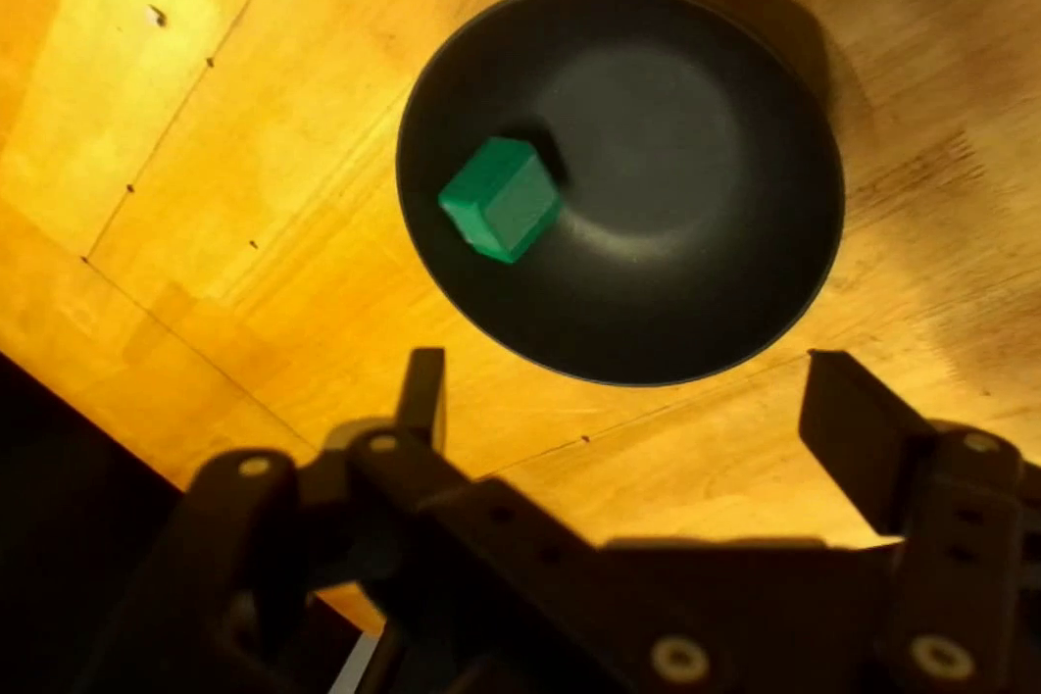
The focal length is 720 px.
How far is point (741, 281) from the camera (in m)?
0.304
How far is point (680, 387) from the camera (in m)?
0.403
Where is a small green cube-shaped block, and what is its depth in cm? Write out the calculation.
Position in the image: (503, 202)
Edges: (464, 239), (541, 159)
Size in pixels = sqrt((541 - 464)^2 + (239 - 159)^2) = 111 px
Physical size: about 4.9 cm
Depth = focal length * physical size / size in pixels = 720 * 4.9 / 111 = 31.8 cm
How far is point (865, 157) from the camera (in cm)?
29.0
